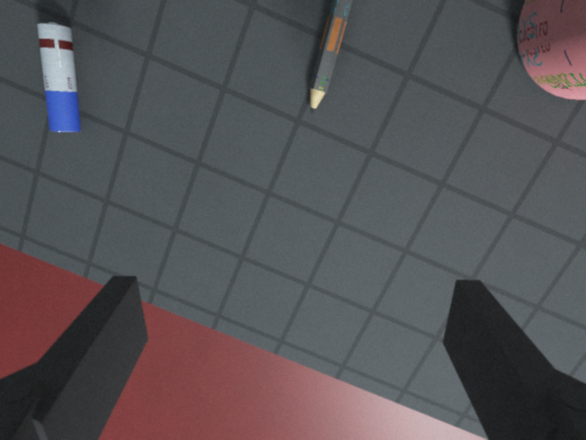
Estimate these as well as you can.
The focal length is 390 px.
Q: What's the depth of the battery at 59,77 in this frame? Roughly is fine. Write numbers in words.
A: Nineteen centimetres.
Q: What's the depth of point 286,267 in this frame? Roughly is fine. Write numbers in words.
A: Twenty-three centimetres.
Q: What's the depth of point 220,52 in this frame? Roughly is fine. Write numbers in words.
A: Twenty centimetres.
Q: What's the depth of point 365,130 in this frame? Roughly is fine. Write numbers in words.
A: Twenty centimetres.
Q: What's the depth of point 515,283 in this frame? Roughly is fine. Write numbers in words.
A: Twenty-two centimetres.
